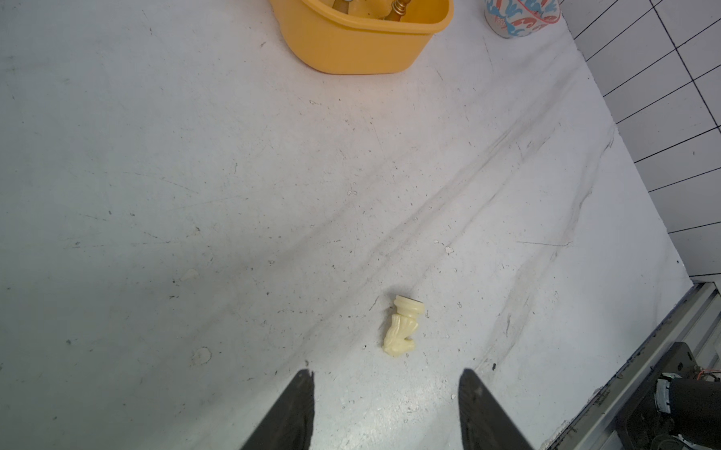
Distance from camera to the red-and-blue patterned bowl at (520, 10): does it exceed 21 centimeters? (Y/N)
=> Y
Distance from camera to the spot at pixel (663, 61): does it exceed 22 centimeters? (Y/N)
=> Y
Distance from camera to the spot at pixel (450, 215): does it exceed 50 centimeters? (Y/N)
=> N
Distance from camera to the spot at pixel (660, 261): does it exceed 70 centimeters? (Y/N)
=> N
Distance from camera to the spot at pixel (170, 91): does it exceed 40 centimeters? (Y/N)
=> N
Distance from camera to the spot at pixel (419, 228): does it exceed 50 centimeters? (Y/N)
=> N
